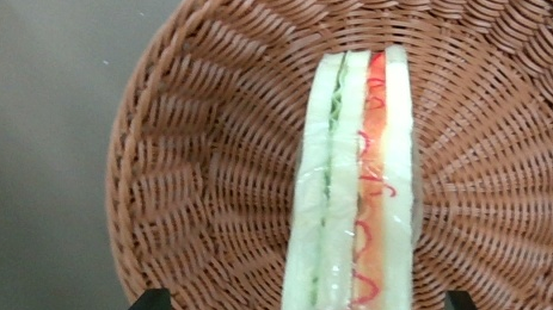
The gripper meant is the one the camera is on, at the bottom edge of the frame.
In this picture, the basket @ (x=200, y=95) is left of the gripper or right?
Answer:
left
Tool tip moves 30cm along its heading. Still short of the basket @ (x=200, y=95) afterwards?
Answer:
No.
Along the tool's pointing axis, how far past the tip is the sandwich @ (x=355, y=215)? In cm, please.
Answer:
2.7
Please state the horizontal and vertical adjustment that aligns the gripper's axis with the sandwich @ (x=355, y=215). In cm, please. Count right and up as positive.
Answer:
(1.6, 2.2)
